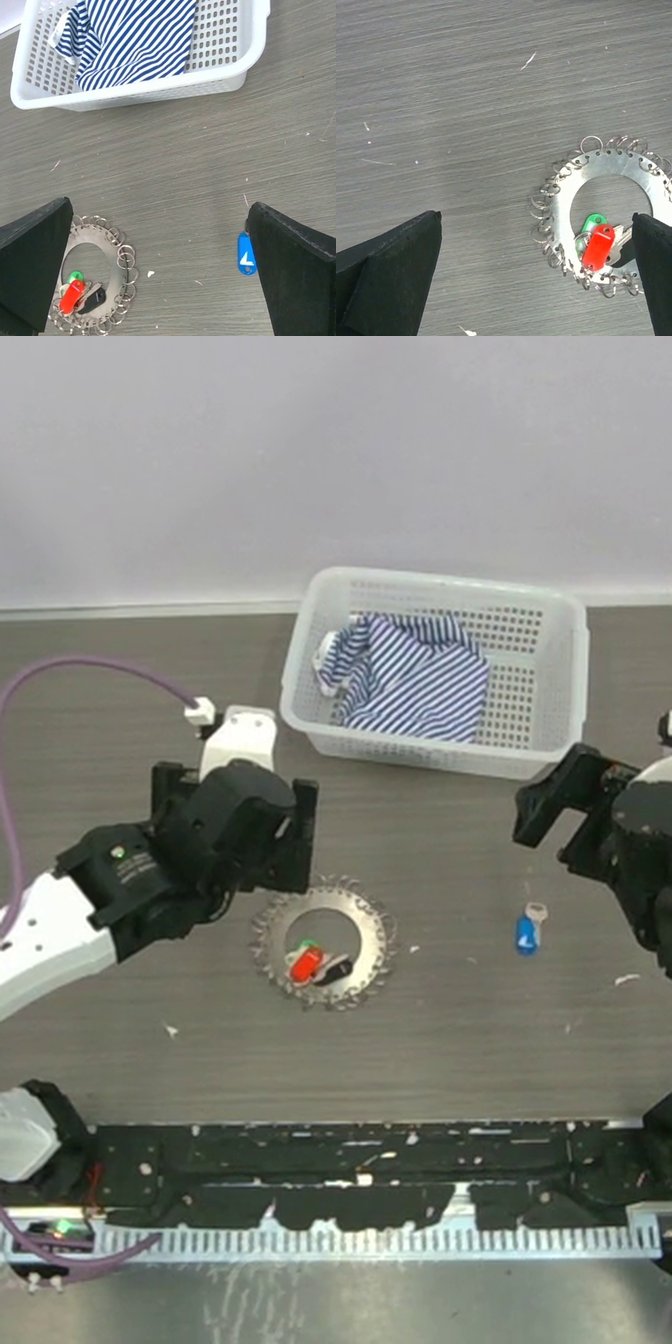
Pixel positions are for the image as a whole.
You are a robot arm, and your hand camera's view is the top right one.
fingertips → the red key near (x=597, y=246):
7.6 inches
the green tag near (x=591, y=222) depth from viewpoint:
13.2 inches
the green tag near (x=591, y=222) side relative to gripper (left/right):
Right
